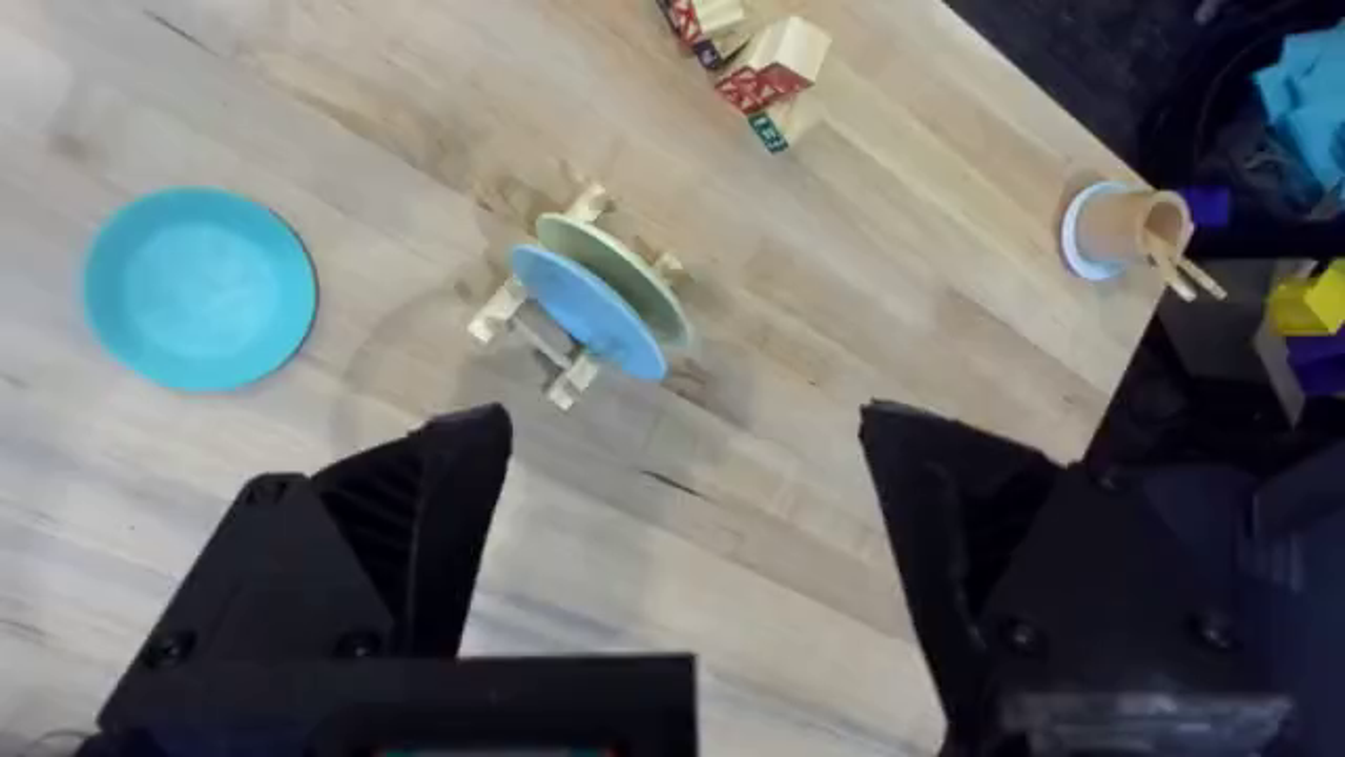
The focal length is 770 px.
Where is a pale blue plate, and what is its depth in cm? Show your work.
Pixel: (198, 272)
Opposite edges: (200, 188), (200, 390)
Apparent size = 390 - 188 = 202 px
Actual size: about 11.5 cm
Depth = focal length * actual size / apparent size = 770 * 11.5 / 202 = 43.8 cm
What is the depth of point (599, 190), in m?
0.50
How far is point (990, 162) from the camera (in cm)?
61.5
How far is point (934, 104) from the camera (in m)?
0.59
